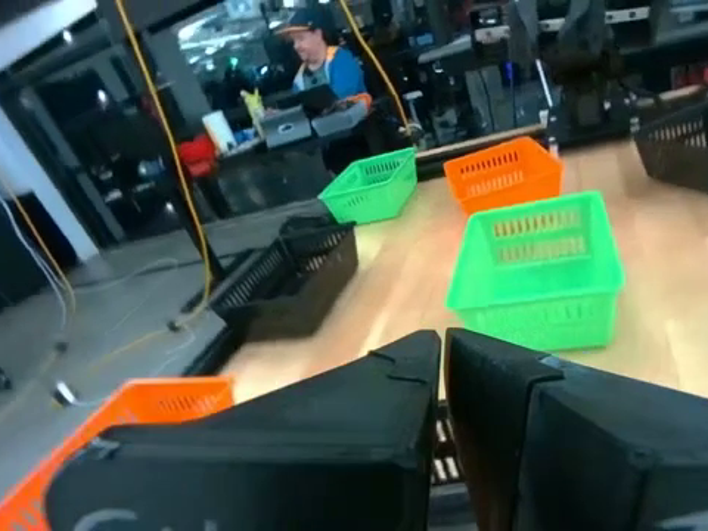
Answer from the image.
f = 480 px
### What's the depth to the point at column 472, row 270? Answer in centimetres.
37.8

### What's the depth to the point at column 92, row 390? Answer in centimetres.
235.9

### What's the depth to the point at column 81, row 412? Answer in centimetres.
220.8

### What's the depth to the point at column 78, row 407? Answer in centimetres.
226.1

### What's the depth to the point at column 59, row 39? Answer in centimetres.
367.3

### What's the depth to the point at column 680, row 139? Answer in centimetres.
49.9

